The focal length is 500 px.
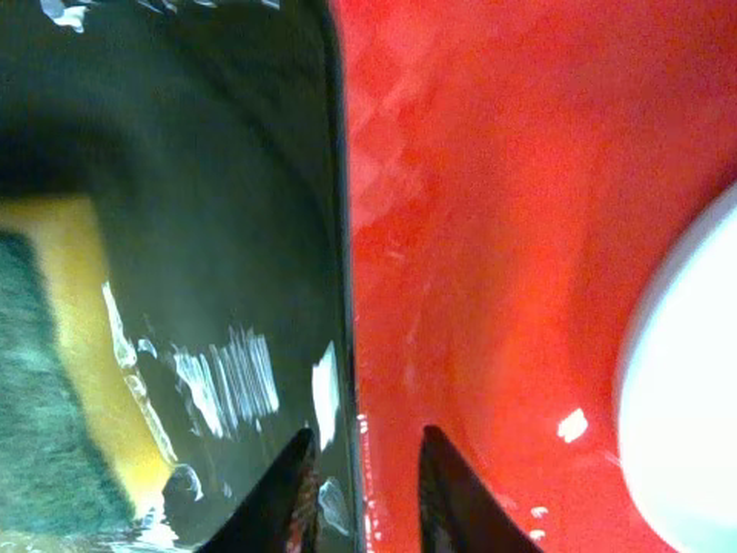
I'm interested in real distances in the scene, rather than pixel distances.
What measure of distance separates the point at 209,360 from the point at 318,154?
0.076 m

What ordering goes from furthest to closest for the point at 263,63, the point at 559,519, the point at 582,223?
the point at 559,519 → the point at 582,223 → the point at 263,63

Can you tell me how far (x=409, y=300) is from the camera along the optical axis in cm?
16.5

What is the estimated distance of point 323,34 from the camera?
134mm

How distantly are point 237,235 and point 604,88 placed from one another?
117 mm

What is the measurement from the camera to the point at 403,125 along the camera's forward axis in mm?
145

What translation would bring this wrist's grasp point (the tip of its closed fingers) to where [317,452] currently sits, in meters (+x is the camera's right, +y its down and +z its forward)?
(-0.018, 0.029, 0.083)

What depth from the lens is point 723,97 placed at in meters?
0.146

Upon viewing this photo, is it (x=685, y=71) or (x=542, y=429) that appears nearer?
(x=685, y=71)

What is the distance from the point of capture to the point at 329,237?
0.154 m

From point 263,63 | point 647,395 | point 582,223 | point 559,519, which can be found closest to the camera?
point 263,63

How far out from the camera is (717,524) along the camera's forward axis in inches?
7.99

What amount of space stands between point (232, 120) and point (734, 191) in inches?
6.09

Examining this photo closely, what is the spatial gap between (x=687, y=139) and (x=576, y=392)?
3.64 inches

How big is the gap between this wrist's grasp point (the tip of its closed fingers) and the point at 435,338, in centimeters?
8.0

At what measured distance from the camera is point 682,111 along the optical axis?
0.147 meters

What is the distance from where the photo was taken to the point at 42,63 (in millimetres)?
128

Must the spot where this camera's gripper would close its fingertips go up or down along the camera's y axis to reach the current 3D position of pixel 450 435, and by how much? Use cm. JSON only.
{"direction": "down", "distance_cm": 2.5}

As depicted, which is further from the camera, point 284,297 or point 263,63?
point 284,297

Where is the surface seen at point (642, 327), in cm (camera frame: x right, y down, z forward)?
(9.4, 1.8, 16.9)

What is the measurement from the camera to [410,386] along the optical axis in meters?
0.177

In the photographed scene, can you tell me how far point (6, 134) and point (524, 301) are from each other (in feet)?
0.529

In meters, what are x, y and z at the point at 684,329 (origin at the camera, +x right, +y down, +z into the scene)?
(0.109, 0.018, 0.170)

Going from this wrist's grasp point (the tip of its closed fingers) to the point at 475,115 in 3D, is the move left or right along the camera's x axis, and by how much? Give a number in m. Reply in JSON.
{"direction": "right", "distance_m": 0.031}

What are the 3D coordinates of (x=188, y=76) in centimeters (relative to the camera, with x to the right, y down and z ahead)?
(-4.8, -5.4, 13.3)

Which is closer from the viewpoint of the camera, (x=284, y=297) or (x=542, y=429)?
(x=284, y=297)

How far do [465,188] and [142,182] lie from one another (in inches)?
3.75
